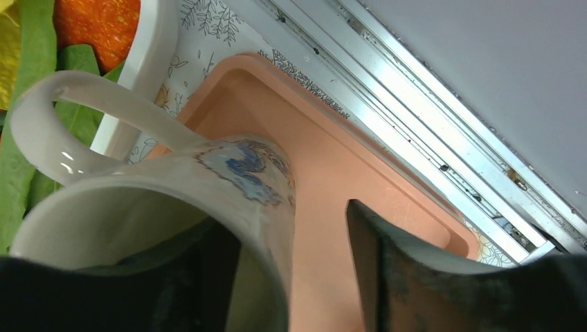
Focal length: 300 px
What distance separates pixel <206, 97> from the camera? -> ~19.8 centimeters
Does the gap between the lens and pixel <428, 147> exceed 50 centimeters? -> no
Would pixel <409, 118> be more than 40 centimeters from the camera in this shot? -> no
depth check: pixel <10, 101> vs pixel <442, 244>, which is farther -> pixel <442, 244>
